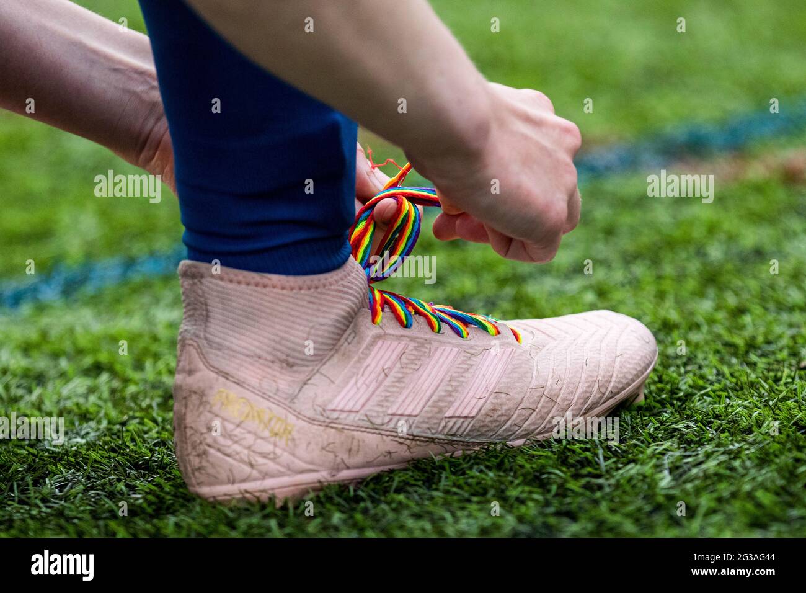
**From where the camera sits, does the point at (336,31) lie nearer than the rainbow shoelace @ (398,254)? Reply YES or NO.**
YES

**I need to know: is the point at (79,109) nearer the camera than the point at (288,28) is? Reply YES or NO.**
NO

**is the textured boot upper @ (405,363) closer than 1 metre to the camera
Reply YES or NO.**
YES

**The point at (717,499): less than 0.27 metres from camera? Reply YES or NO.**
NO

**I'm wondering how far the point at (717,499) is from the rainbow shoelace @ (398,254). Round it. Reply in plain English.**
~0.25 metres

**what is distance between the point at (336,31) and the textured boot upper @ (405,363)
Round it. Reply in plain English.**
0.22 metres

